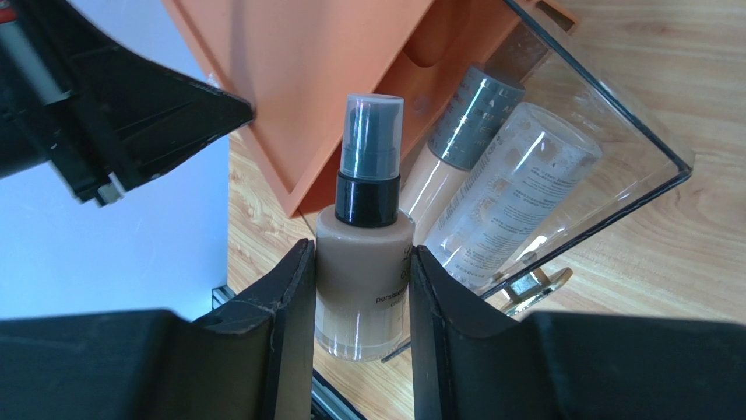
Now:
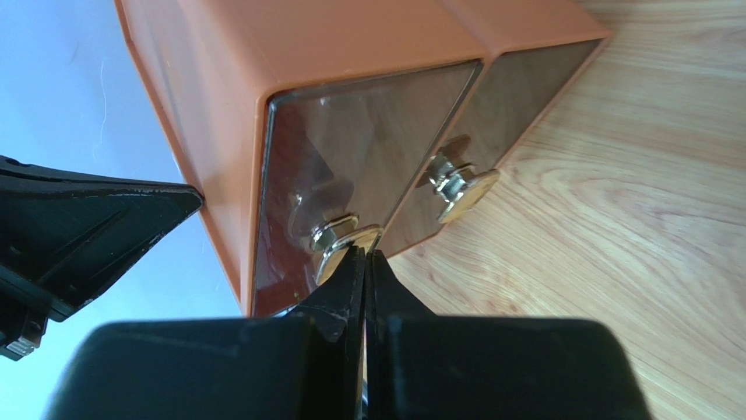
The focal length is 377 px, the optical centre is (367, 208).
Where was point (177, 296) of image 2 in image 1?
[96, 280]
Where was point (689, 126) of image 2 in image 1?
[619, 82]
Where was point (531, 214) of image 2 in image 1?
hidden
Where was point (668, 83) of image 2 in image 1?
[608, 56]
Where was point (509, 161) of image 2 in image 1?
hidden
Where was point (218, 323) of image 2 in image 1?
on the gripper
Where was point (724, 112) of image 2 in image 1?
[639, 73]
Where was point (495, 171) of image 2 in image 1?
hidden
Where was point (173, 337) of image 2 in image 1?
on the gripper
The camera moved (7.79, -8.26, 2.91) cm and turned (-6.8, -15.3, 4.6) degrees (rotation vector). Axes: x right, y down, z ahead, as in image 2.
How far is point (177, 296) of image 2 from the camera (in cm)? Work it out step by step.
Match in image 1: (96, 280)
Lens distortion: small
Without the rotation = (96, 280) rotated by (6.8, 15.3, -4.6) degrees = (233, 242)
Disparity in x = 233 - 177 = 56 px
Pixels from centre = 233 - 367 = -134 px
Depth = (focal length × move right - pixels from centre × move ahead) / disparity = (377 × 7.79 - (-134) × 2.91) / 56 = (2936.83 - (-389.94)) / 56 = 3326.77 / 56 = 59.4 cm
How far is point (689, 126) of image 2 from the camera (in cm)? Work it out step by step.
Match in image 1: (619, 82)
Lens distortion: small
Without the rotation = (619, 82) rotated by (6.8, 15.3, -4.6) degrees = (808, -46)
Disparity in y = -46 - 126 = -172 px
Pixels from centre = -46 - 208 = -254 px
Depth = (focal length × move down - pixels from centre × move ahead) / disparity = (377 × (-8.26) - (-254) × 2.91) / (-172) = (-3114.02 - (-739.14)) / (-172) = -2374.88 / (-172) = 13.8 cm
